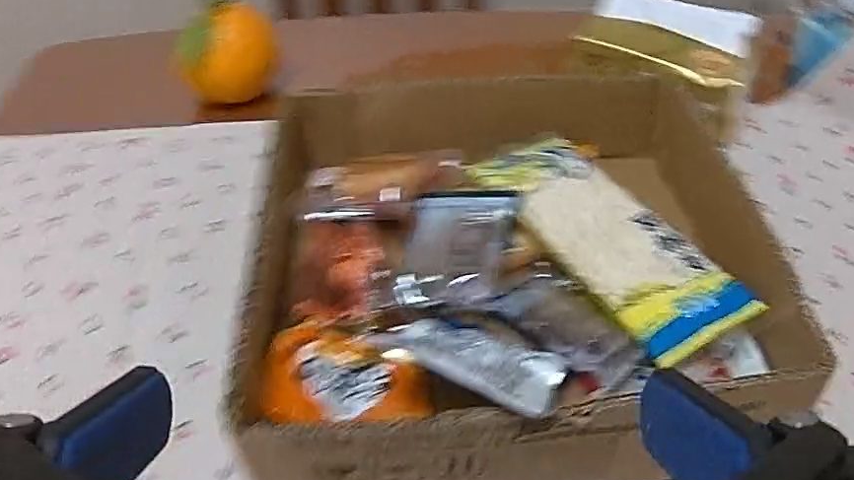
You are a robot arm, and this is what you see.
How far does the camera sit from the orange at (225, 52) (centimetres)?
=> Estimated at 54.5 centimetres.
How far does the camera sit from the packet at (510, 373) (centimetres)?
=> Estimated at 28.8 centimetres.
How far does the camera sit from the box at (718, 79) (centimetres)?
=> Estimated at 49.9 centimetres.
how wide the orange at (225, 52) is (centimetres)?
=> Probably around 8.1 centimetres.
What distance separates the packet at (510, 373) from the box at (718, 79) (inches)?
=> I get 12.7 inches.
